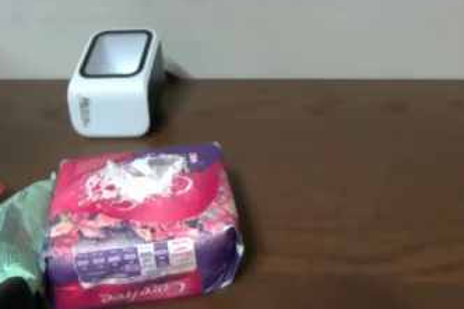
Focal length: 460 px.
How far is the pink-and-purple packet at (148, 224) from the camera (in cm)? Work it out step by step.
Real span ≈ 12.0 cm
Edge pixels: (46, 239), (236, 212)
Span in pixels = sqrt((236 - 46)^2 + (239 - 212)^2) = 192 px
Depth = focal length * real span / span in pixels = 460 * 12.0 / 192 = 28.8 cm
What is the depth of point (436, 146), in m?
0.452
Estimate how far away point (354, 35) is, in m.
0.566
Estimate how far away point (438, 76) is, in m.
0.581
